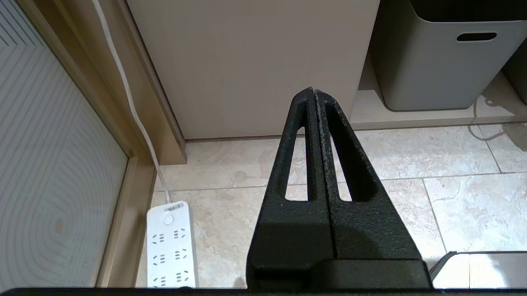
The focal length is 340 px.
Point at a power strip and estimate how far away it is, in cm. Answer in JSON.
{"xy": [170, 238], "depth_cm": 68.8}
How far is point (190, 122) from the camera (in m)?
0.774
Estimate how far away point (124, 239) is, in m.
0.635
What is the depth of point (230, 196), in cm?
77.1
